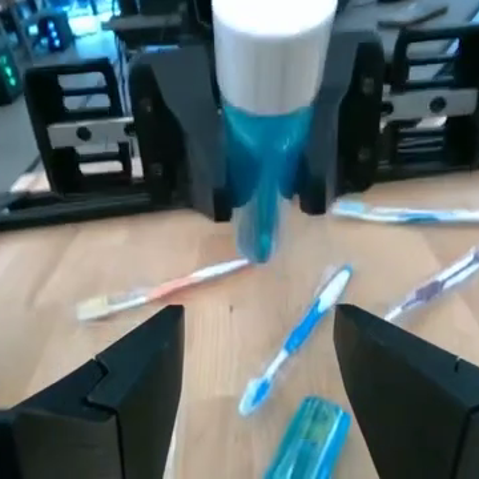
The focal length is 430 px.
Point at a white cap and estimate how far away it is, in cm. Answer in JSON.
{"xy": [272, 32], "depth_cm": 7.3}
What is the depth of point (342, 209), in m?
0.489
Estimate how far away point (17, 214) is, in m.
0.577
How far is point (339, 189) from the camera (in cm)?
16.8
